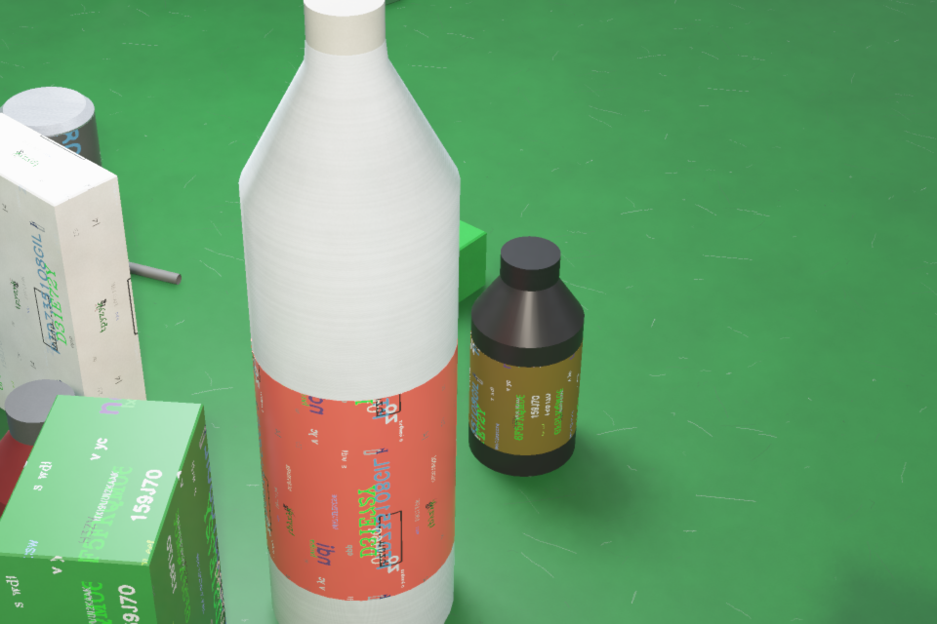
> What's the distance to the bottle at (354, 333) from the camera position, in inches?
24.7 in
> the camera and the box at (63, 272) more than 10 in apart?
Yes
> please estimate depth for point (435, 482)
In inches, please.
27.4 in
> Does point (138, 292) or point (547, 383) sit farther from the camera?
Point (138, 292)
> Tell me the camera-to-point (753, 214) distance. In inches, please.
41.6 in
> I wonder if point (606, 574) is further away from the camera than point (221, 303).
No
